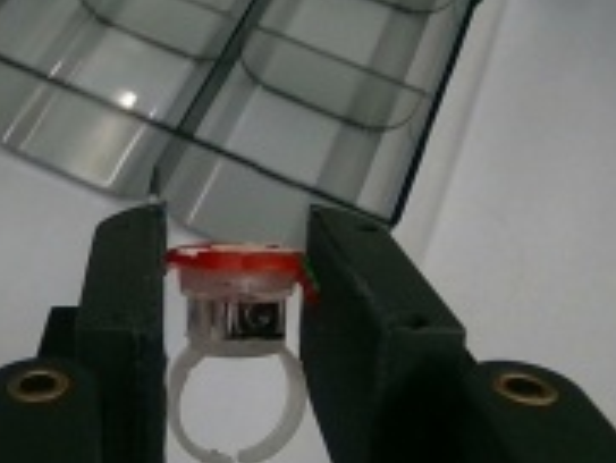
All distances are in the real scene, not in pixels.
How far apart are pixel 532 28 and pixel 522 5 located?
12mm

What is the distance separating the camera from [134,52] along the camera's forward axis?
0.803ft

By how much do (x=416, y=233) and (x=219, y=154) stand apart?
0.267ft

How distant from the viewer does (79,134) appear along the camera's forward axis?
196mm

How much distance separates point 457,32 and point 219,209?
0.089 meters

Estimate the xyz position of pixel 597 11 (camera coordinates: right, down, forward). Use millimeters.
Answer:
(107, -84, 303)

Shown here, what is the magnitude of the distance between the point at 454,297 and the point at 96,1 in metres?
0.149

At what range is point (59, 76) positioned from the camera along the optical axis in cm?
23.5

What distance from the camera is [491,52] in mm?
281

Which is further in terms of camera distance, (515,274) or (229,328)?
(515,274)

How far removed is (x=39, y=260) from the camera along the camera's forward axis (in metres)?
0.203

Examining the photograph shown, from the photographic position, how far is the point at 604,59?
292 mm

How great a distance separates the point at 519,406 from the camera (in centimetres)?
7.2

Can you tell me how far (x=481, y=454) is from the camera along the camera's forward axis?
0.228ft

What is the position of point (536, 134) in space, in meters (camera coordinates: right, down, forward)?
(0.075, -0.033, 0.267)

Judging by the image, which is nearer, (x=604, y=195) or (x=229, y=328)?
(x=229, y=328)

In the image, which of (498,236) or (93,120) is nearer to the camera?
(93,120)

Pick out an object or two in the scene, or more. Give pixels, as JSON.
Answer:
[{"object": "clear compartment box", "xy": [250, 18]}]
